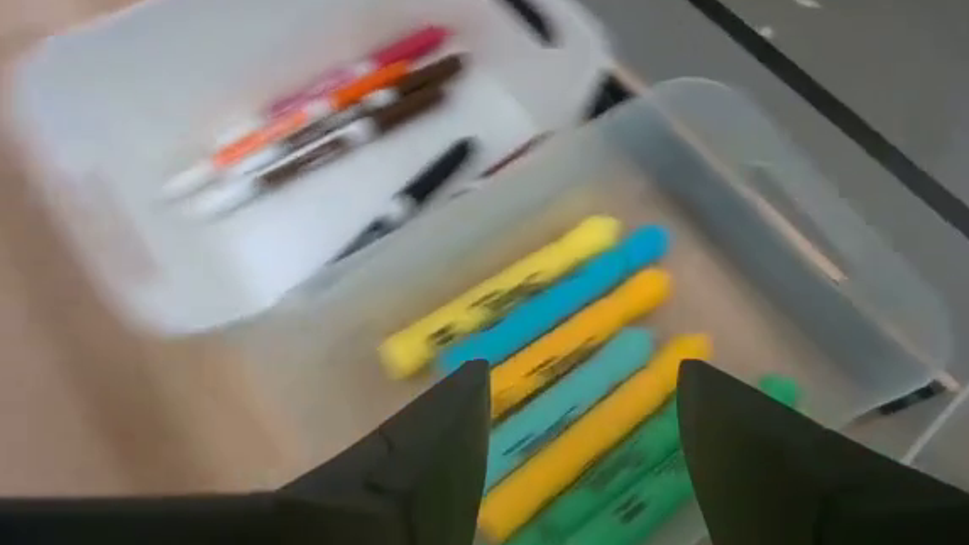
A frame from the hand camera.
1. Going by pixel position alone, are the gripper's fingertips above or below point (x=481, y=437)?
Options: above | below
above
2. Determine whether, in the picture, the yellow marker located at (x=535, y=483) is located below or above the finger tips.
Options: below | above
below
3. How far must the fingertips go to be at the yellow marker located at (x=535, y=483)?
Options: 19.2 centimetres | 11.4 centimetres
11.4 centimetres
